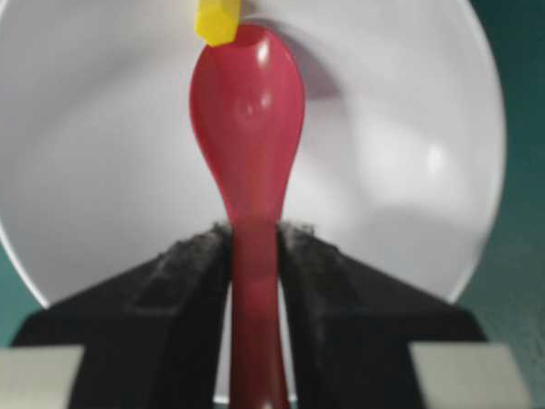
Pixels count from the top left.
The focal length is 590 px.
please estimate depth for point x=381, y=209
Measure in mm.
Its depth is about 203 mm.
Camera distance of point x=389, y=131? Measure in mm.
Somewhere near 199 mm.
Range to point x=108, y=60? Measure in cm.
It's 19.6 cm away.
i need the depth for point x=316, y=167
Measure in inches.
8.5 in or so.
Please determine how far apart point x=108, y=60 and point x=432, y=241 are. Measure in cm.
I get 11.9 cm.
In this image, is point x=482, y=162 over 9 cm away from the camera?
Yep.
